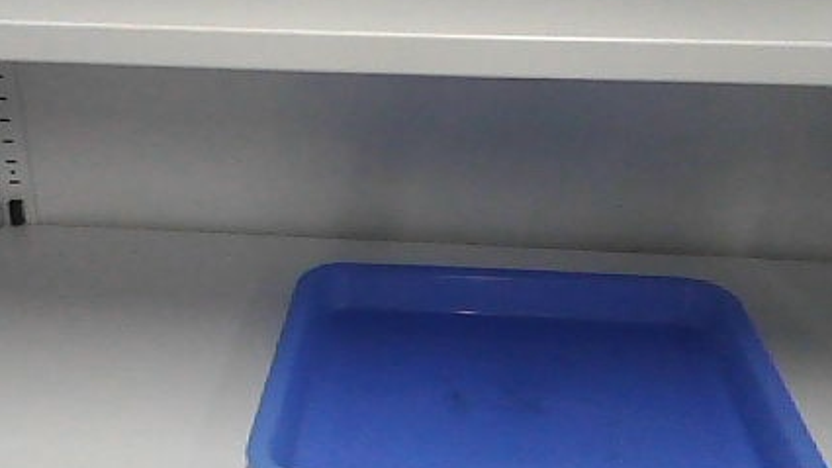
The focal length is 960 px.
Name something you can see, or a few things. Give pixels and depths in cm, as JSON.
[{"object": "blue plastic tray", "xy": [568, 390], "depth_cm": 66.1}]
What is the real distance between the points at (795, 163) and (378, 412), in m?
0.447
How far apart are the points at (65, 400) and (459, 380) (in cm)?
27.0
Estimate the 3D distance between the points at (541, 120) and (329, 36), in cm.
41.5
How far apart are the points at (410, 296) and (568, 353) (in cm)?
13.2
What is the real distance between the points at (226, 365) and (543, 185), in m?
0.335
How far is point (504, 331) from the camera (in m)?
0.730
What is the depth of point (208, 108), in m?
0.852
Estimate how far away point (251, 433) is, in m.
0.623
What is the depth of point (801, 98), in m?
0.803
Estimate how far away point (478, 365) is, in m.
0.687
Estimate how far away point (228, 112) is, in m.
0.854
